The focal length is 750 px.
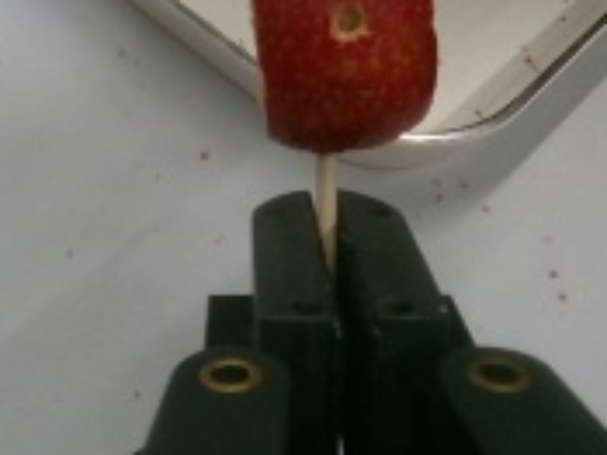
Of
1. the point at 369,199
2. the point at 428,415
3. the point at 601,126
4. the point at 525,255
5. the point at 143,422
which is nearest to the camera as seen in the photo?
the point at 428,415

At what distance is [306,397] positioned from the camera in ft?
0.253

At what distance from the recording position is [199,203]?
0.145 meters

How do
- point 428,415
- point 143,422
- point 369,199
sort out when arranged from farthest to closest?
point 143,422, point 369,199, point 428,415

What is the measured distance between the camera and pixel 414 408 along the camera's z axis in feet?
0.248

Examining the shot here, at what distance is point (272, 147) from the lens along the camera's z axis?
0.505 ft

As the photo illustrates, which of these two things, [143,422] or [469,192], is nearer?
[143,422]

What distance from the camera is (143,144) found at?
0.491ft

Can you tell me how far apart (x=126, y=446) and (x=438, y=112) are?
92 millimetres

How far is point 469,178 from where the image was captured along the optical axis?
15.7cm

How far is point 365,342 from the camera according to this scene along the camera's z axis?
77mm

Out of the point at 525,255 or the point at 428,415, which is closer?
the point at 428,415

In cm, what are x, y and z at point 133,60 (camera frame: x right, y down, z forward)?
(-3.7, -3.6, 16.1)

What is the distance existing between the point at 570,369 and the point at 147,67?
0.103 meters

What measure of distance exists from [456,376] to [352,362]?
1.5cm

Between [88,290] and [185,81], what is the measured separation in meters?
0.053

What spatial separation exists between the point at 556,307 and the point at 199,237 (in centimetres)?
6.8

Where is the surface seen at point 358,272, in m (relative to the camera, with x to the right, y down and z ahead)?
(0.006, 0.005, 0.083)

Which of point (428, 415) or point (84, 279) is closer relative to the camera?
point (428, 415)

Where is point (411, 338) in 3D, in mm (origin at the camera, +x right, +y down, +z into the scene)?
(10, 11, 74)

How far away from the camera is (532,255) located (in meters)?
0.149

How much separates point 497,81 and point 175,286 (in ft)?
0.279

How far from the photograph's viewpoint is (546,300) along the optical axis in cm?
14.4
